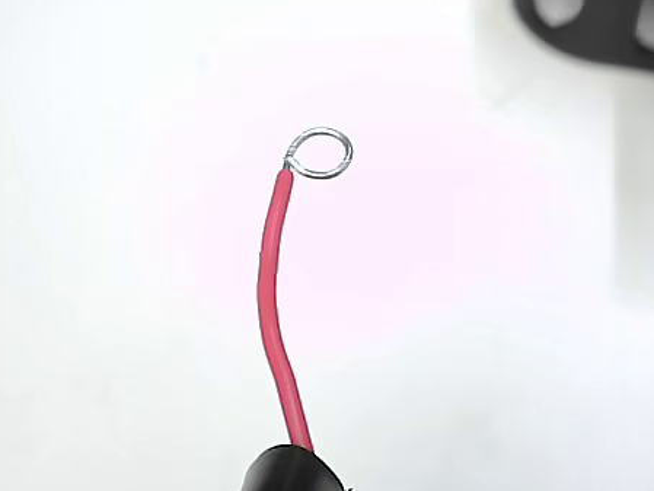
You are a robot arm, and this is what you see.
How distant is the surface at (172, 415) from the surface at (356, 242)?
Answer:
Around 3.1 inches, point to point.
Tell me the distance between the camera and the surface at (44, 474).
Answer:
11.2 inches, roughly.
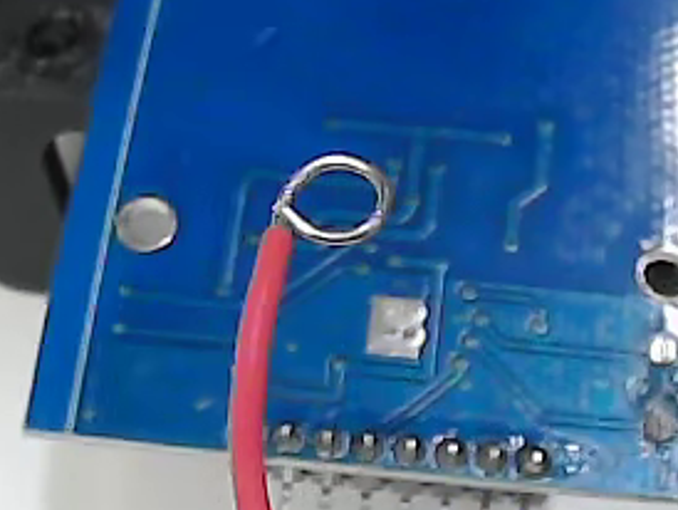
How distant is the surface at (461, 298) from the surface at (102, 11)?
Answer:
Around 3.0 inches, point to point.
Tell me the distance between the camera and the blue circuit board @ (394, 13).
Answer:
9.8 inches, roughly.
